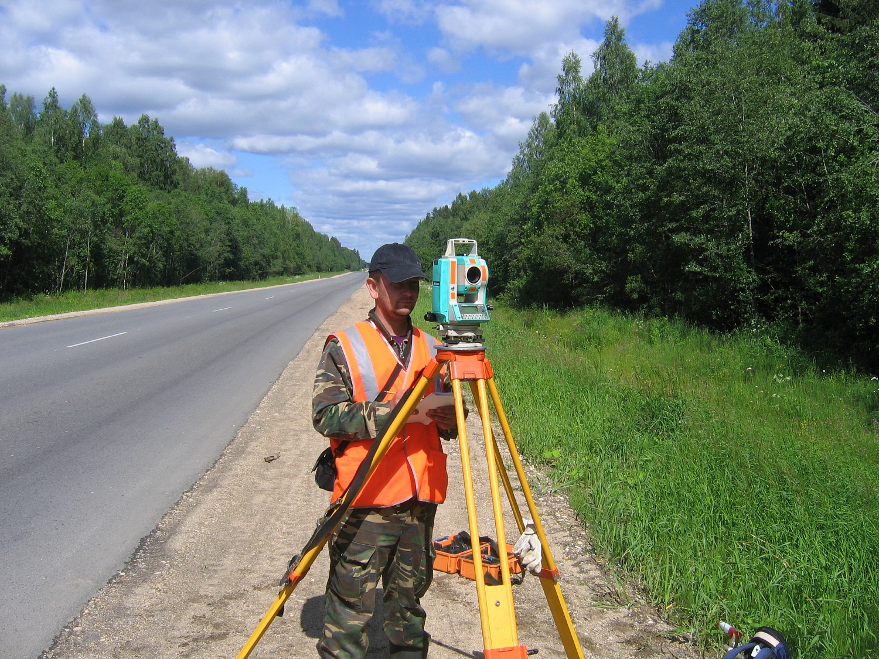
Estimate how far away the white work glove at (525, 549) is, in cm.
200.6
